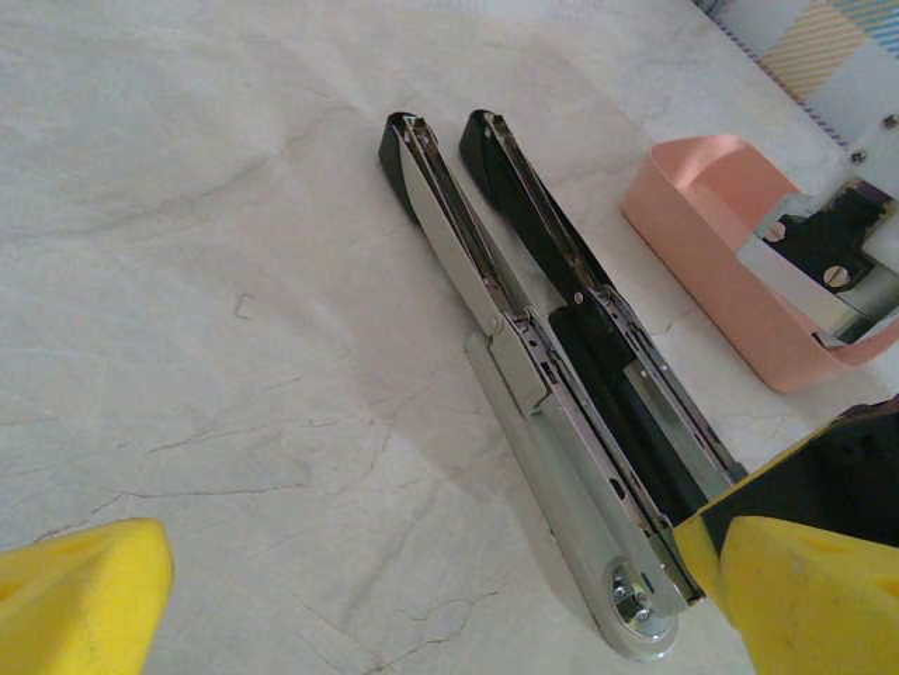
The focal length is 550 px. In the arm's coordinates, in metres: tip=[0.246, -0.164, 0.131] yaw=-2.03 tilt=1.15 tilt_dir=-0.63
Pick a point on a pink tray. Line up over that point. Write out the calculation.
Pink tray: pixel (676, 197)
Where the gripper would land: (321, 651)
Offset right in the image ~ 0.176 m
Offset up in the image ~ 0.244 m
Image right, in the arm's axes = (cos(yaw), sin(yaw)) = (cos(-2.03), sin(-2.03)) = (-0.443, -0.896)
Image up, in the arm's axes = (-sin(yaw), cos(yaw)) = (0.896, -0.443)
Move = offset right * image right + offset up * image up = 0.176 * (-0.443, -0.896) + 0.244 * (0.896, -0.443) = (0.141, -0.266) m
Target = tip + move = (0.246, -0.164) + (0.141, -0.266) = (0.387, -0.430) m
Distance to move = sqrt(0.141**2 + (-0.266)**2) = 0.301 m
Lined up already (within 0.02 m)? 0.301 >= 0.02, so no
